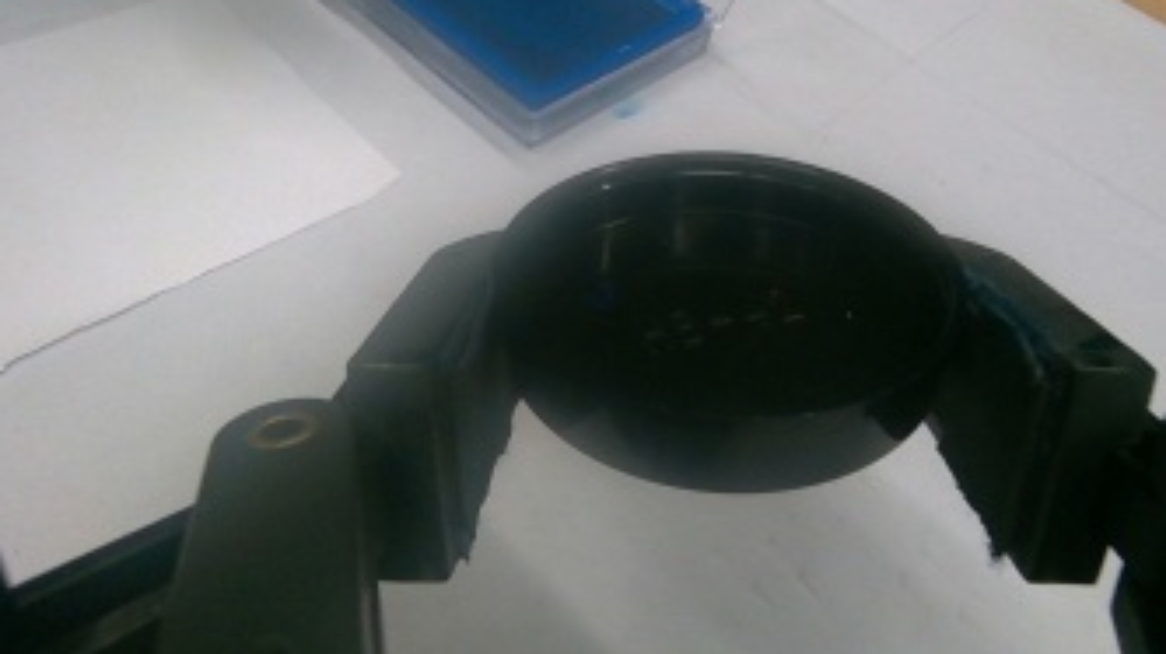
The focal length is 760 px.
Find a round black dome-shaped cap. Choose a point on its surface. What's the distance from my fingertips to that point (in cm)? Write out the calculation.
Where the fingertips would meet: pixel (713, 313), depth ≈ 11.2 cm
Round black dome-shaped cap: pixel (730, 292), depth ≈ 10.9 cm
Ahead = object depth − fingertip depth = 10.9 − 11.2 = -0.3 cm
Right of the fingertips ≈ 0.2 cm
Down from the fingertips ≈ -0.3 cm
Straight-line distance = √(ahead² + right² + down²) = √((-0.3)² + 0.2² + (-0.3)²) = 0.5 cm
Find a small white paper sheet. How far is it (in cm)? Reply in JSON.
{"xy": [131, 152], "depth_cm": 19.9}
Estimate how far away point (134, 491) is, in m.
0.15
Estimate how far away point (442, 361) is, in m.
0.07
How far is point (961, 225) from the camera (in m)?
0.24
